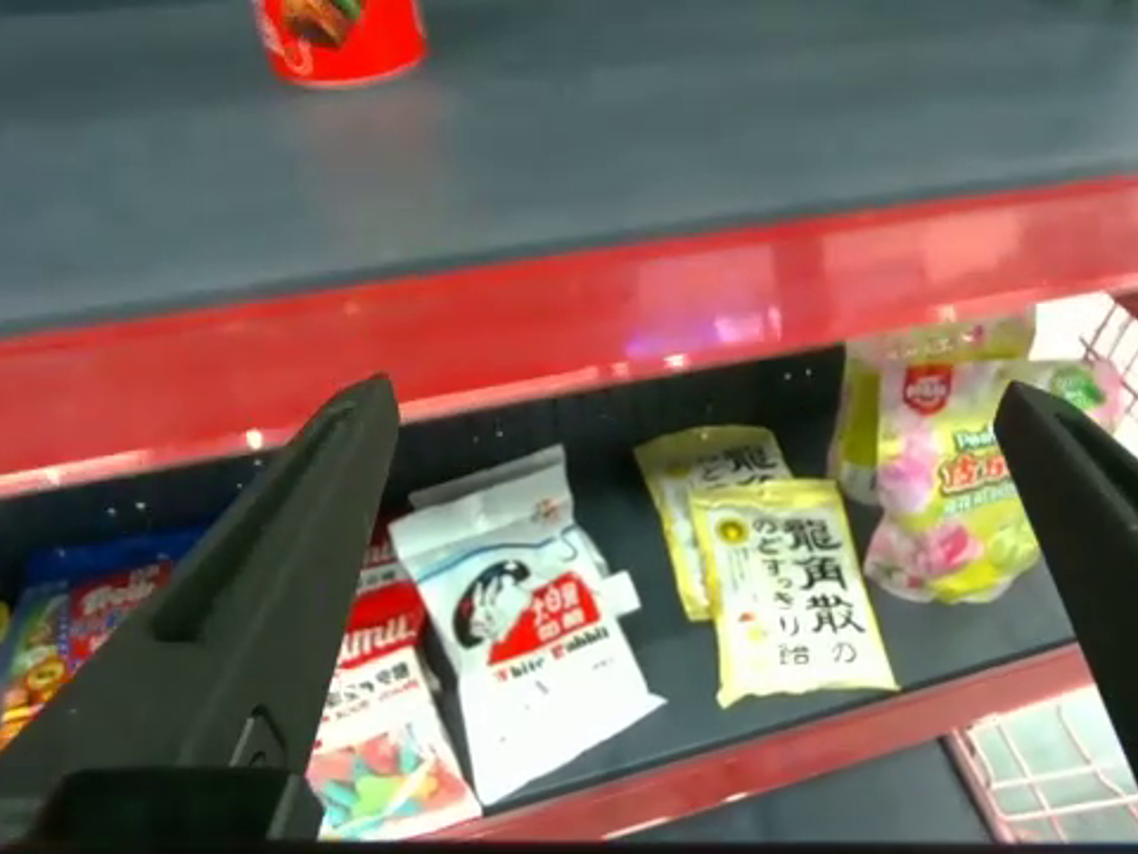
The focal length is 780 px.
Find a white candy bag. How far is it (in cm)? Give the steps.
Location: (494, 553)
Endpoints: (464, 499), (574, 756)
Apparent size = √((574 − 464)² + (756 − 499)²) = 280 px
True size ≈ 21.2 cm
Distance = focal length × true size ÷ apparent size = 780 × 21.2 ÷ 280 = 59.1 cm
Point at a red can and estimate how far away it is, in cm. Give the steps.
Location: (342, 43)
Endpoints: (264, 43), (425, 43)
Apparent size = 425 − 264 = 161 px
True size ≈ 6.5 cm
Distance = focal length × true size ÷ apparent size = 780 × 6.5 ÷ 161 = 31.5 cm
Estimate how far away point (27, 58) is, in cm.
36.2
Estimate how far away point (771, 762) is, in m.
0.575
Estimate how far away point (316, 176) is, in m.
0.262
